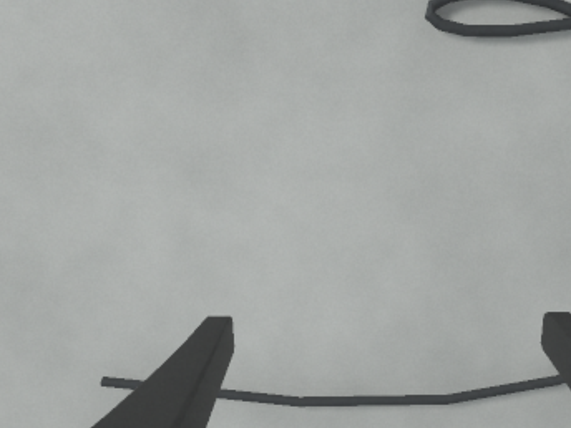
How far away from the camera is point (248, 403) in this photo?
0.220 m

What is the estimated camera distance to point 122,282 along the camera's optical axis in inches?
8.36

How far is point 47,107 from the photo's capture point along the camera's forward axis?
0.199 meters

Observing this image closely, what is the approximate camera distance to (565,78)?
174 millimetres

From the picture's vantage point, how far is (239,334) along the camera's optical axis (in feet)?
0.696

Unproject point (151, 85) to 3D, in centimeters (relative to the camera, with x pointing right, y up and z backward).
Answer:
(-4.4, 4.3, -19.2)

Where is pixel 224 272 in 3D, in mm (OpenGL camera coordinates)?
(-22, -22, -206)

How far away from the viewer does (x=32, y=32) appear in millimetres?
193

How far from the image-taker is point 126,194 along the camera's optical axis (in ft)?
0.666

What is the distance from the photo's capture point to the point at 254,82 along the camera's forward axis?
187 millimetres

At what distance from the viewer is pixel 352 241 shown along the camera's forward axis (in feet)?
0.647
